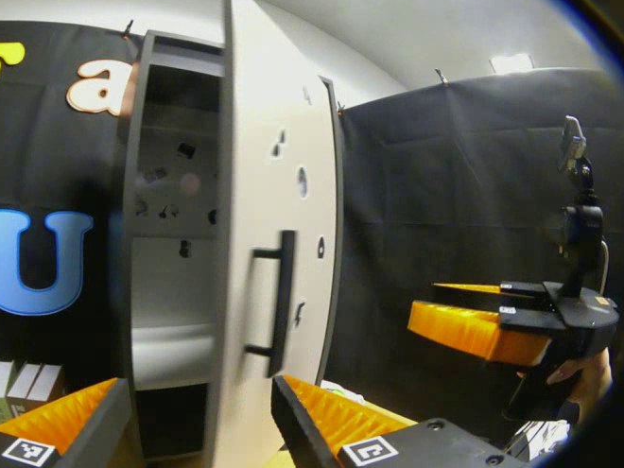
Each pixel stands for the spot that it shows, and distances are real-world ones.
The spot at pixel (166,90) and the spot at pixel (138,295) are 527 mm apart.
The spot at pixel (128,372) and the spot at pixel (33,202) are 549 mm apart.
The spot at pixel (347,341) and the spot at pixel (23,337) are 1264 mm apart.
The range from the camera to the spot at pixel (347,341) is 1329 mm.
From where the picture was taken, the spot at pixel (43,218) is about 507 mm away.
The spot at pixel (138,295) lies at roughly 593 mm from the camera.
